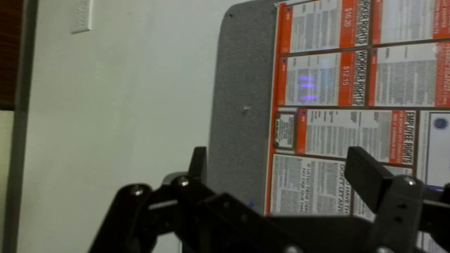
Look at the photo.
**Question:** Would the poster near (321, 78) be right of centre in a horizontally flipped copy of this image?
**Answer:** No

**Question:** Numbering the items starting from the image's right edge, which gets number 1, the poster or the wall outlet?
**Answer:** The poster

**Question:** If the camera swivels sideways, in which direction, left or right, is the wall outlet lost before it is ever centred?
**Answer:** Right

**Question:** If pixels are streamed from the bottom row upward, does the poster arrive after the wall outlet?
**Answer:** No

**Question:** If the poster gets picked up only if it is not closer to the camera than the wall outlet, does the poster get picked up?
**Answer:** No

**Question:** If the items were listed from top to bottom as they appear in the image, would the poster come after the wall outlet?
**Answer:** Yes

